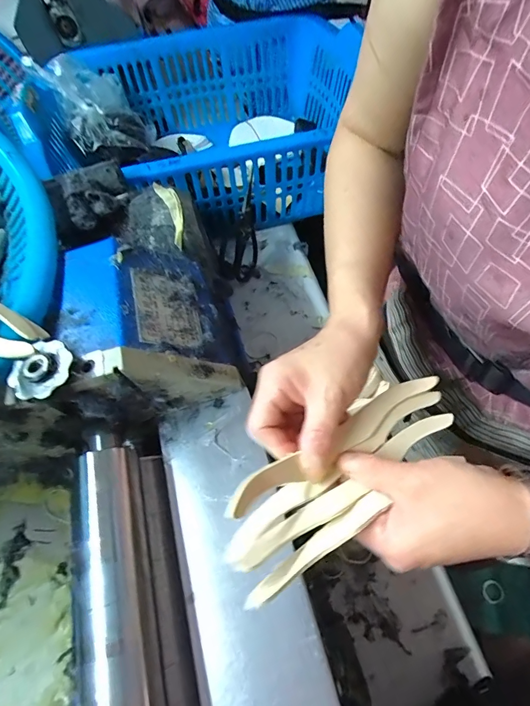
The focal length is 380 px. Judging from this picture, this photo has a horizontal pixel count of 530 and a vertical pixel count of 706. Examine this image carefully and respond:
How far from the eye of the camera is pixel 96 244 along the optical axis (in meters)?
0.343

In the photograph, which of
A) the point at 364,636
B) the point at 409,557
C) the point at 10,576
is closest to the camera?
the point at 409,557

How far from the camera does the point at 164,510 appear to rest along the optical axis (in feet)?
1.032

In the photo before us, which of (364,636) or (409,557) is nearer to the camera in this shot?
(409,557)

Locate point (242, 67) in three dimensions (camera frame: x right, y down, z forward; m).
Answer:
(-0.043, -0.551, 0.732)

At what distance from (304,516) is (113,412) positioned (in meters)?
0.165

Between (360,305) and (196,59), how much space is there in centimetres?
69.8

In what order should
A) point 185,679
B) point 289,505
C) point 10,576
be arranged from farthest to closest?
1. point 10,576
2. point 185,679
3. point 289,505

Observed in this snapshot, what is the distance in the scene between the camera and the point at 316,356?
0.816 feet

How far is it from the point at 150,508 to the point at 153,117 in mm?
790

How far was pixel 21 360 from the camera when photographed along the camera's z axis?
0.849 ft

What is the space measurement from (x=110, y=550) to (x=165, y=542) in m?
0.058

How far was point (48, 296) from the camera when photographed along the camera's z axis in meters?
0.321

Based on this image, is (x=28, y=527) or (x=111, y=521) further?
(x=28, y=527)

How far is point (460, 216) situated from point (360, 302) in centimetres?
8.5

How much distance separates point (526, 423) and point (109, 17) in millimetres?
940

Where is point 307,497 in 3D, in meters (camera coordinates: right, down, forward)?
(0.026, 0.090, 0.235)

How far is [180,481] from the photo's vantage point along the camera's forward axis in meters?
0.310

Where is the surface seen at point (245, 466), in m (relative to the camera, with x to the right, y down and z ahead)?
(-0.016, 0.093, 0.310)

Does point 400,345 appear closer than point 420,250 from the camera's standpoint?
No

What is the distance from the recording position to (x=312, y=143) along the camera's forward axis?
0.522 metres

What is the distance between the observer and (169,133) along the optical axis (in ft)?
2.617

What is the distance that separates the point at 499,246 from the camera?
0.198 m
